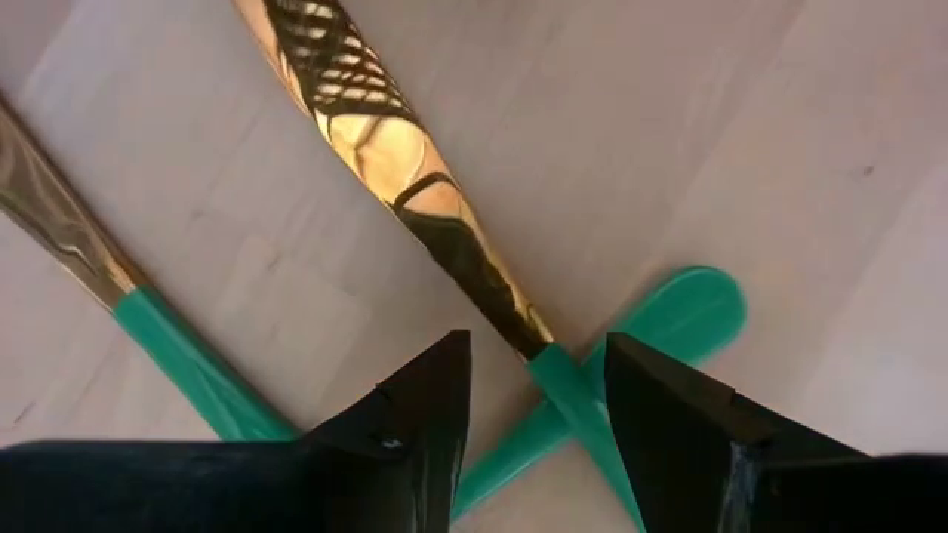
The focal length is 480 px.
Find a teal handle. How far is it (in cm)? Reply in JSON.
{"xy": [225, 400], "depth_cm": 10.9}
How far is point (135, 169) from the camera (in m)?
0.108
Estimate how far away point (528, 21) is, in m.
0.112
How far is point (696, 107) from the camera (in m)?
0.116
